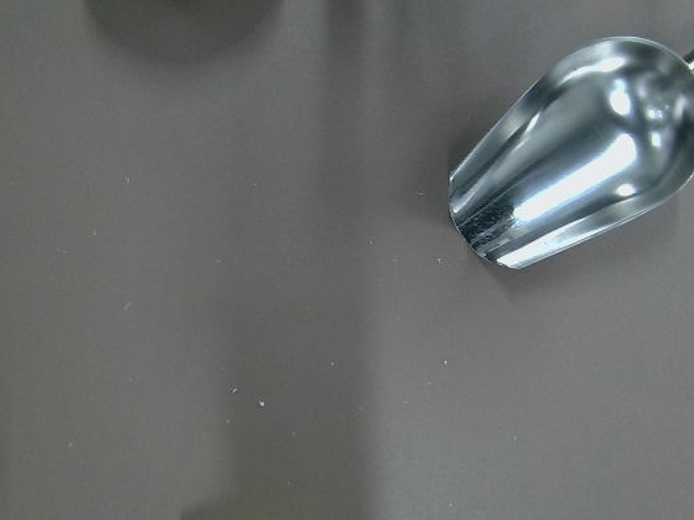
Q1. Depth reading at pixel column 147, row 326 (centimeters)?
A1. 39.6 centimetres.

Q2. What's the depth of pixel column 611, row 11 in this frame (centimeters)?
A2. 36.6 centimetres.

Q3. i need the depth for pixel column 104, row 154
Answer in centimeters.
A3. 40.5 centimetres.

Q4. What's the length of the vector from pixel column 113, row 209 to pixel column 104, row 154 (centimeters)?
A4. 3.7 centimetres.

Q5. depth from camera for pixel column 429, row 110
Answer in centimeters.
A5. 37.8 centimetres.

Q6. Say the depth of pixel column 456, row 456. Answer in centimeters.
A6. 36.5 centimetres.

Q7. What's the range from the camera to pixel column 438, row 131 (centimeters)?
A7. 37.7 centimetres.

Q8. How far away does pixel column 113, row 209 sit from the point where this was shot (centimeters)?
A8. 40.3 centimetres.

